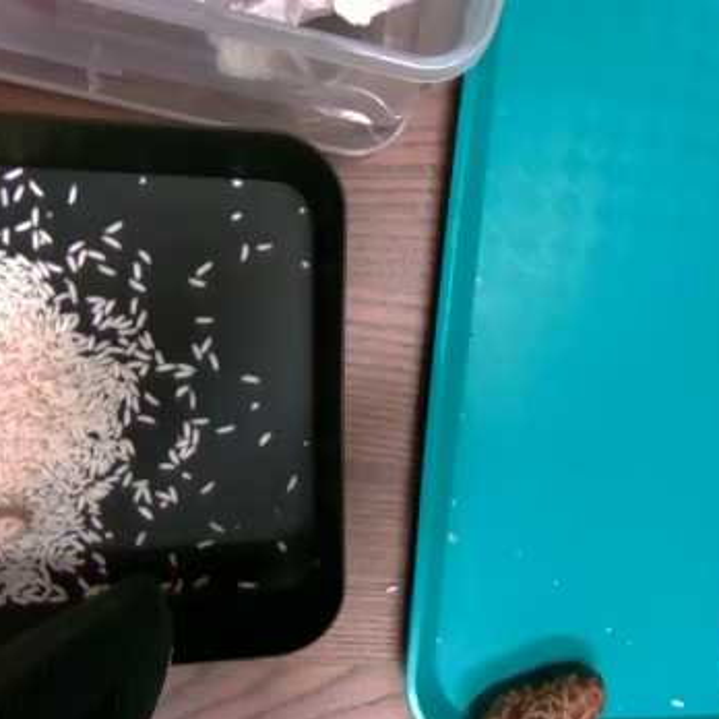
> Do you know how far the fingertips are from the teal tray seen at 711,145 in millimetres? Reply in plain English.
The straight-line distance between the gripper tips and the teal tray seen at 711,145 is 275 mm.
